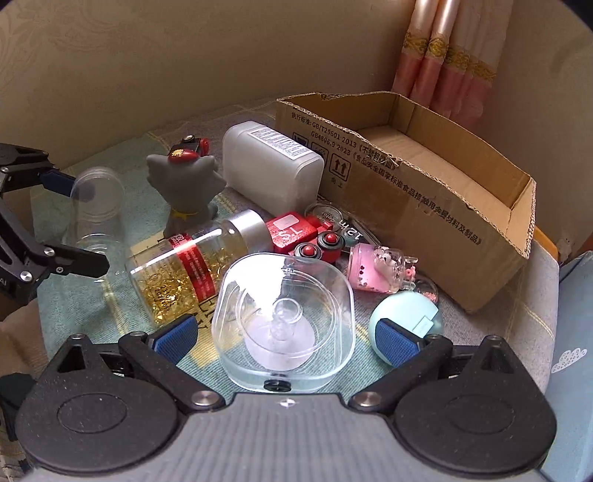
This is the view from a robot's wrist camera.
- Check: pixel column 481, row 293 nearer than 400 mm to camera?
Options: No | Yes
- Yes
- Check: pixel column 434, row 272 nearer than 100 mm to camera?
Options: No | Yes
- No
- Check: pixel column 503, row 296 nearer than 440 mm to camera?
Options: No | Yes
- Yes
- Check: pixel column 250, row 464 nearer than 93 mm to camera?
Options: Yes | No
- Yes
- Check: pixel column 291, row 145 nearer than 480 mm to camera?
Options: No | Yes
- Yes
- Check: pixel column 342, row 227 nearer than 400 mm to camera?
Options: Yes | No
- Yes
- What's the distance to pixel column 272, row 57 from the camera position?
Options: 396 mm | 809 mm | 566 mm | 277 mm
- 396 mm
